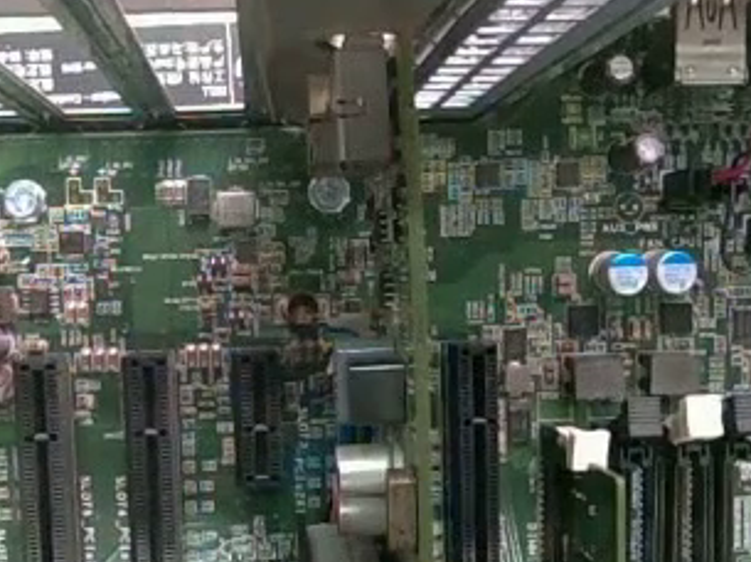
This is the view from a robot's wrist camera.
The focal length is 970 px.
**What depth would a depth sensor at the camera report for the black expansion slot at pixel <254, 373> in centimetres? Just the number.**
18.3

